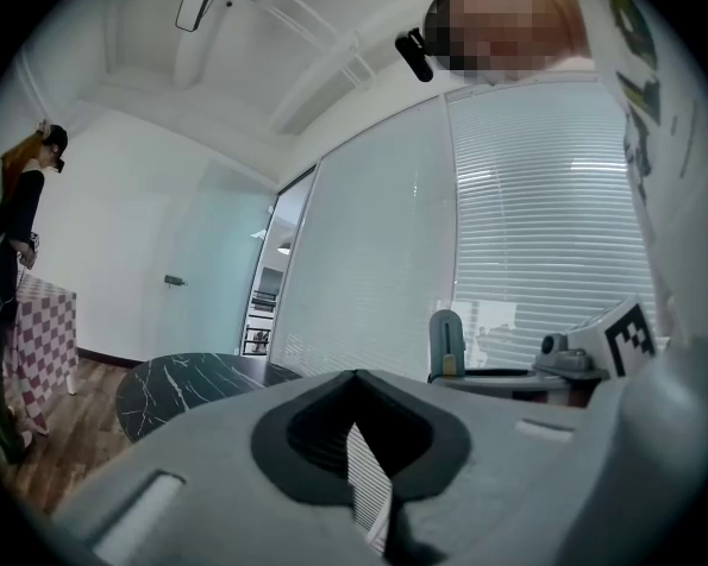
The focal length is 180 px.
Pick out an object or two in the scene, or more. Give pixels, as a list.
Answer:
- table (190, 383)

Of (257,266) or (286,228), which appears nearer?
(257,266)

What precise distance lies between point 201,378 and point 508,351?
44.01 inches

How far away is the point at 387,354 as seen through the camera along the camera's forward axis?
665 mm

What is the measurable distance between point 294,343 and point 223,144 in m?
2.496

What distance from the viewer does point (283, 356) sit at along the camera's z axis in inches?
43.94

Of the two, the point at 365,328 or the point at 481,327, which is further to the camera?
the point at 365,328

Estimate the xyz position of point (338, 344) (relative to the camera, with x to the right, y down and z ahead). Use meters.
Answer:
(-0.075, 0.296, 0.836)

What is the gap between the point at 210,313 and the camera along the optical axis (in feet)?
5.395

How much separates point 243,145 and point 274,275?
6.176 ft

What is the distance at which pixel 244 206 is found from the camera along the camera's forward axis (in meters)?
1.874

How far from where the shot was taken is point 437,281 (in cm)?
60.9

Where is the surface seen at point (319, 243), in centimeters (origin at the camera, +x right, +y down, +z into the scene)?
(-22.5, -26.1, 114.7)

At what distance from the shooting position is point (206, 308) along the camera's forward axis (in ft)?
5.303

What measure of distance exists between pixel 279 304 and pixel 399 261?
3.209ft

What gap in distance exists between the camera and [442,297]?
0.584 meters

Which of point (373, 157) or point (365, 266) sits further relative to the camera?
point (373, 157)

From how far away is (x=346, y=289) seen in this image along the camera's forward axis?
2.914 ft
